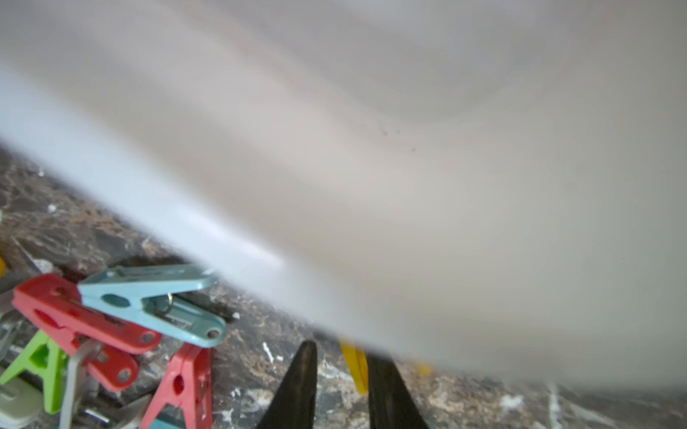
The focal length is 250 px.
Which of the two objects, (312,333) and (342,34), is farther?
(312,333)

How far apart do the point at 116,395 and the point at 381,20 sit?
195 millimetres

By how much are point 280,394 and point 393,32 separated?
0.10 metres

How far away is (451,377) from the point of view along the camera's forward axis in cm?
10.3

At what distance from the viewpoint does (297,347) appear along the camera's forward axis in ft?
0.35

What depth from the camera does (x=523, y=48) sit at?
6.5 cm

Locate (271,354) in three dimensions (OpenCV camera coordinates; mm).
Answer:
(-31, 57, 108)

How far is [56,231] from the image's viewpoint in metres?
0.10

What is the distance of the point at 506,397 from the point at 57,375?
0.20 metres

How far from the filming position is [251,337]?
106 millimetres

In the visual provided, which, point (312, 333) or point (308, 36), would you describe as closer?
point (308, 36)

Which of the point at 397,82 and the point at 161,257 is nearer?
the point at 397,82

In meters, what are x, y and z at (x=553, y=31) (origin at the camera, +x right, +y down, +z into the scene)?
(0.054, -0.043, 0.063)

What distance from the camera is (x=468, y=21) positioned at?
65 millimetres

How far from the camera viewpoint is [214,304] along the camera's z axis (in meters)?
0.10

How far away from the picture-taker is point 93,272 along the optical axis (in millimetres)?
105

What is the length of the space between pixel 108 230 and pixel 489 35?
145mm

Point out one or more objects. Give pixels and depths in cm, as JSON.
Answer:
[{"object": "yellow clothespin", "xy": [356, 370], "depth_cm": 9.1}]
